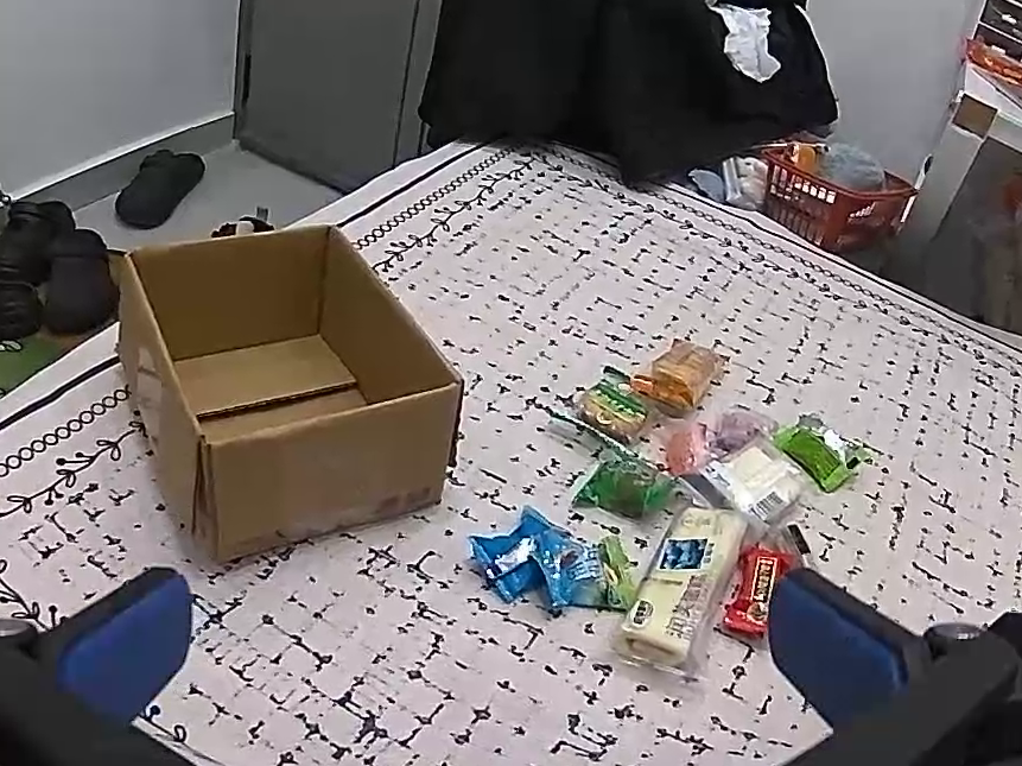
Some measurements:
If the red basket at (837,217) were nudged toward the picture's centre line, which way would it travel, right or left? left
Panning which way, right or left, would carry the red basket at (837,217) out of view before it ever reaches the centre? left
If a hand at the photo's centre retreats from the cardboard box at (336,384), does it go right or left? right
